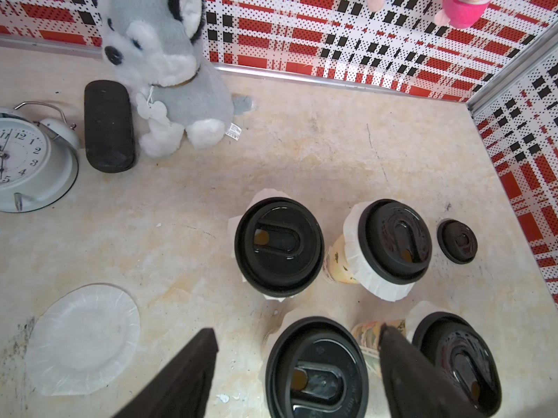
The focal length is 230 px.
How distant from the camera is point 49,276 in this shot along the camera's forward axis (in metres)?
0.337

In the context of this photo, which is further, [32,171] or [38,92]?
[38,92]

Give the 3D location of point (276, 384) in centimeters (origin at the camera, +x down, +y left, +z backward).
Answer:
(12.8, 0.1, -18.5)

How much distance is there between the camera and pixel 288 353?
0.187 meters

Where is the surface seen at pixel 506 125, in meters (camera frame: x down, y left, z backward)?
(-0.224, -0.648, -0.617)

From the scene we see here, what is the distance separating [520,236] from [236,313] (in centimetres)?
66.6

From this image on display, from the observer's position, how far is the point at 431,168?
53.9 centimetres

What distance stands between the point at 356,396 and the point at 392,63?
0.684 meters

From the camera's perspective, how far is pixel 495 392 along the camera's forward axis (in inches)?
7.85

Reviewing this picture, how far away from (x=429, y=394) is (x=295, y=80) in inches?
23.54

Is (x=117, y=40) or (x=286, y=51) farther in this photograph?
(x=286, y=51)

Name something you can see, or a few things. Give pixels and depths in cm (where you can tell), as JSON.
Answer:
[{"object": "grey plush dog", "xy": [172, 72], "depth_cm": 30.3}, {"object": "lidded cup", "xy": [317, 370], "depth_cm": 18.5}, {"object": "black case", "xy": [109, 125], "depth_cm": 38.8}, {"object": "loose black lid", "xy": [456, 241], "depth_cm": 45.7}, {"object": "white alarm clock", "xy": [13, 163]}]

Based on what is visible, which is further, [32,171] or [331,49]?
[331,49]

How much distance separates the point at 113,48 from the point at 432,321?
439mm

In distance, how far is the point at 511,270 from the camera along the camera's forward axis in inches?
18.86

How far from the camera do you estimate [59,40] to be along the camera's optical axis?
0.488 metres

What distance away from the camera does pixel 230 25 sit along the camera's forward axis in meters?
0.492

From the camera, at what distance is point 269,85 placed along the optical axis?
1.740 feet
